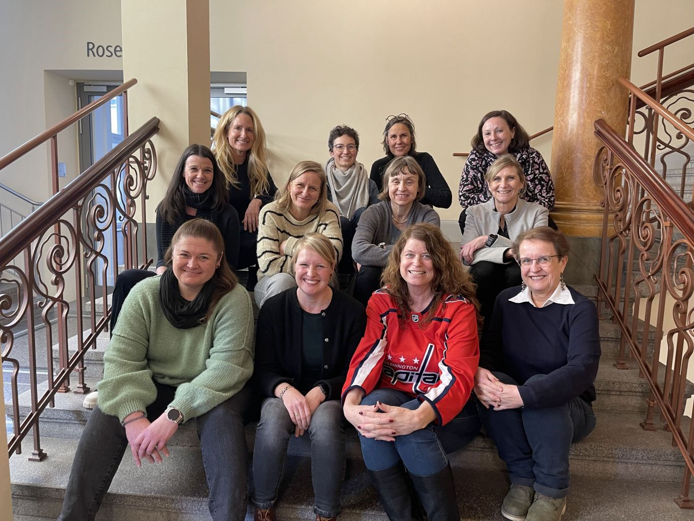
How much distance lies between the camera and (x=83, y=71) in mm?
5699

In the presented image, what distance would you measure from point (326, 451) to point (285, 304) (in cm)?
55

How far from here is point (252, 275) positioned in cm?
272

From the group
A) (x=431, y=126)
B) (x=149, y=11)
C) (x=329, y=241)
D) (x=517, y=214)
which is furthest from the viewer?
(x=431, y=126)

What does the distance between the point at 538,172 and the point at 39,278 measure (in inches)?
95.3

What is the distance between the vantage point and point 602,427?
2.09 metres

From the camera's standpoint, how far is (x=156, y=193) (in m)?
3.15

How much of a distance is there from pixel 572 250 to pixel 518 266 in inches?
30.6

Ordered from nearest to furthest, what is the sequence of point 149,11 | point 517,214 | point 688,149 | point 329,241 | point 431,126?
1. point 329,241
2. point 517,214
3. point 149,11
4. point 688,149
5. point 431,126

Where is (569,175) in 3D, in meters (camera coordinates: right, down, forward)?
(1.30, -0.49, 3.06)

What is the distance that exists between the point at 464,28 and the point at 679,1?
203 centimetres

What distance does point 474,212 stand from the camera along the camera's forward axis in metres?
2.58

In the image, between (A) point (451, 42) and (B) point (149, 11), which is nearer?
(B) point (149, 11)

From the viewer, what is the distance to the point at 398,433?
5.48ft

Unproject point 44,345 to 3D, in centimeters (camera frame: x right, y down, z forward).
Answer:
(-216, 60, 376)

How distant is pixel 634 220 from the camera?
2309 mm

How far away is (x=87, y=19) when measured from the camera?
18.3ft

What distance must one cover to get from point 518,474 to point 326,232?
1.27 meters

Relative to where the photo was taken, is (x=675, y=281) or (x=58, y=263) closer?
(x=58, y=263)

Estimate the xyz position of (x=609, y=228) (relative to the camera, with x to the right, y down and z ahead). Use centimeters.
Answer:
(146, -18, 293)

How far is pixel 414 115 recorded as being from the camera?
5422 millimetres

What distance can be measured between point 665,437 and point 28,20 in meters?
6.73

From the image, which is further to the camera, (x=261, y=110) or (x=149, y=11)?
(x=261, y=110)
